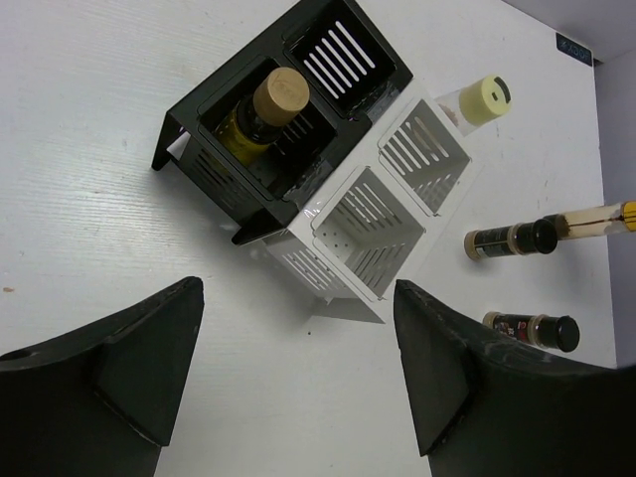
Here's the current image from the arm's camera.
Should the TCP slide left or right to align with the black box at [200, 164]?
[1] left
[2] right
[1]
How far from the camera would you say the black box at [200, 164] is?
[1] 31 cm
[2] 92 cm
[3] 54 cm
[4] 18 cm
[1]
